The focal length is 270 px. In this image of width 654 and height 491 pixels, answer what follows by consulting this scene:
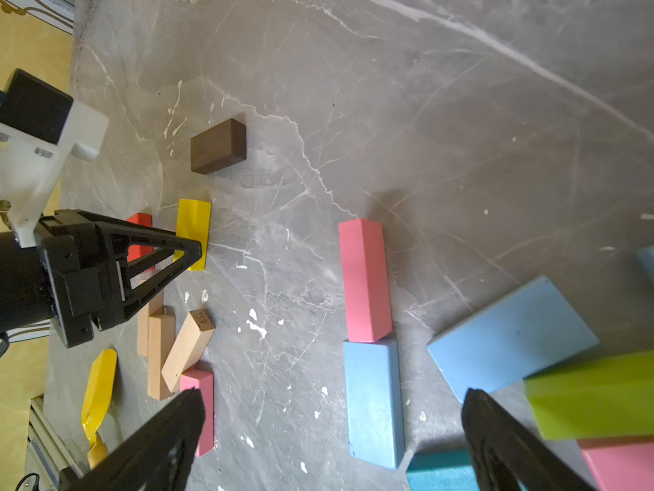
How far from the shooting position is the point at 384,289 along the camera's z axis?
0.522ft

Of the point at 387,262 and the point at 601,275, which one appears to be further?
the point at 387,262

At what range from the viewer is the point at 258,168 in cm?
22.9

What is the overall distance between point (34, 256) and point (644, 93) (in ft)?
1.065

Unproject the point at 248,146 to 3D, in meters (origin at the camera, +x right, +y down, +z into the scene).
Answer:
(-0.067, -0.079, 0.236)

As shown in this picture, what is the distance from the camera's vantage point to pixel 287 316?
8.13 inches

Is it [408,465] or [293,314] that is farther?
[293,314]

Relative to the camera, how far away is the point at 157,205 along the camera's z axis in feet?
1.024

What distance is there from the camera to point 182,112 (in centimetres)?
29.3

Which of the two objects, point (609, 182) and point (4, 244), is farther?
point (4, 244)

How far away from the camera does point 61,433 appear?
44.3 cm

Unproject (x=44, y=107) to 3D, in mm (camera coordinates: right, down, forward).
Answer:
(-162, -73, 158)

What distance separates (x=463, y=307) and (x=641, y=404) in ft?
0.214

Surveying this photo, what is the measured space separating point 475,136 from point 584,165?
0.155 ft

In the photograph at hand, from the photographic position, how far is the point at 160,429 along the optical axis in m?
0.074

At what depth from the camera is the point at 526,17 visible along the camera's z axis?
0.136 m

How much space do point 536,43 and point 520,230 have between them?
8.4 centimetres
